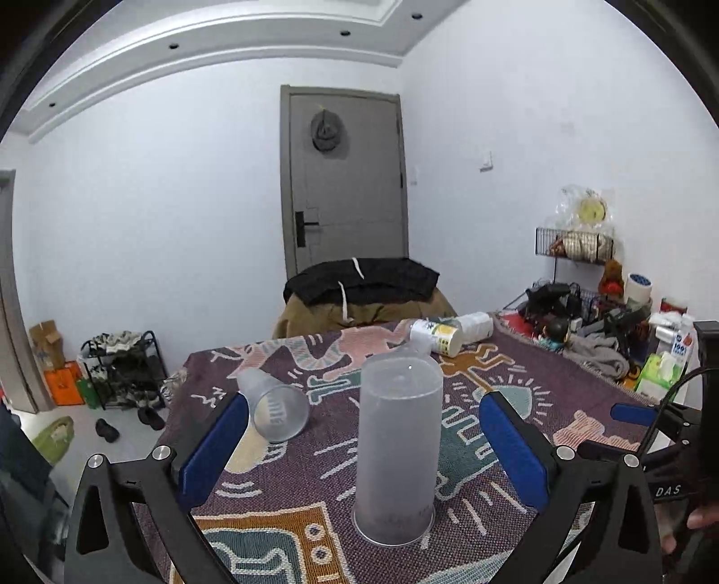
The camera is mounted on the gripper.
* **farthest of point (229, 413) and the patterned woven cloth @ (490, 369):** the patterned woven cloth @ (490, 369)
* **the tall frosted plastic cup @ (397, 443) observed depth:** 163mm
* **camera range to point (377, 214):** 1829mm
